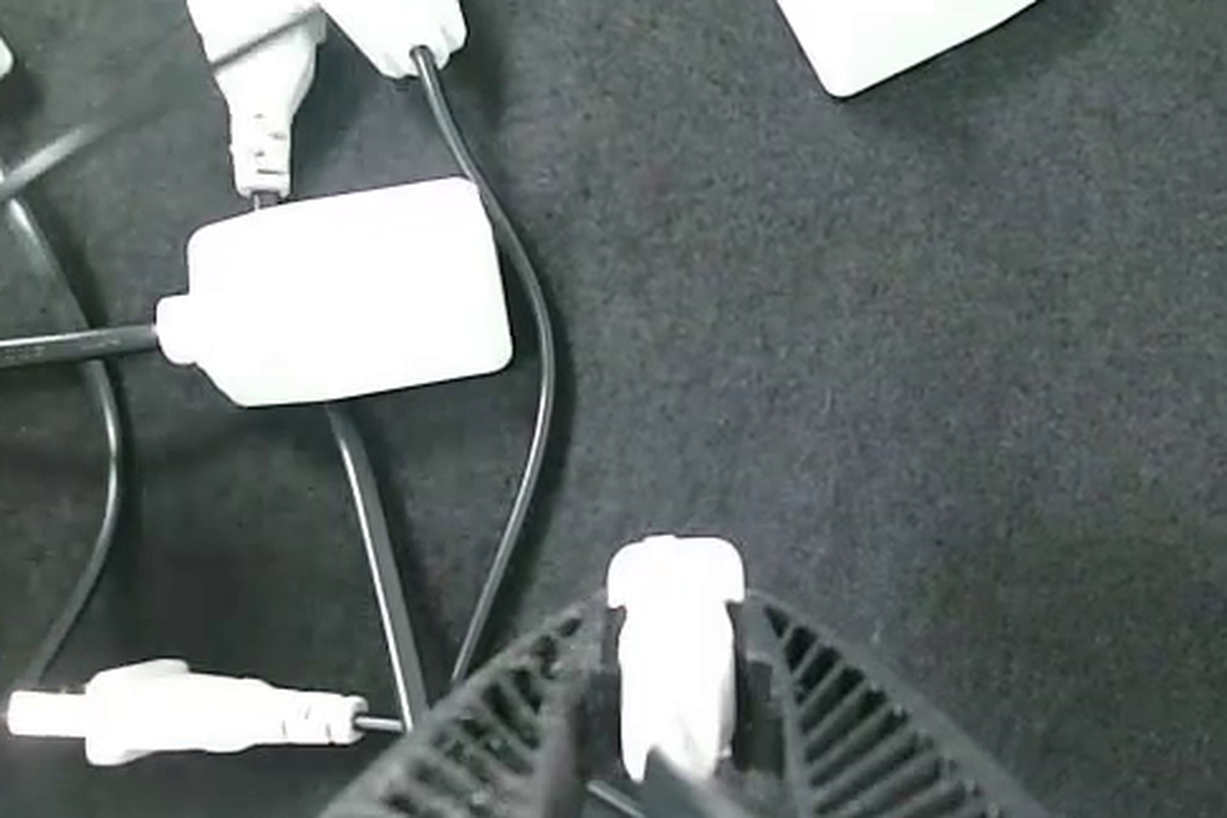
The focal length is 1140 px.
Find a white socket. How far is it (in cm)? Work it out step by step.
Position in the image: (344, 289)
Opposite edges: (157, 326), (501, 271)
Apparent size = sqrt((501 - 157)^2 + (326 - 271)^2) = 348 px
Real size ≈ 5.6 cm
Depth = focal length * real size / apparent size = 1140 * 5.6 / 348 = 18.3 cm
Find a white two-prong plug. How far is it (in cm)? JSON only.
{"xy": [677, 640], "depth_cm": 12.3}
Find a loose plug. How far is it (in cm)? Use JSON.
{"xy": [248, 59], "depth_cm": 21.7}
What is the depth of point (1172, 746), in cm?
17.3
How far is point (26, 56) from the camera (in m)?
0.239
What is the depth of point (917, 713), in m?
0.108
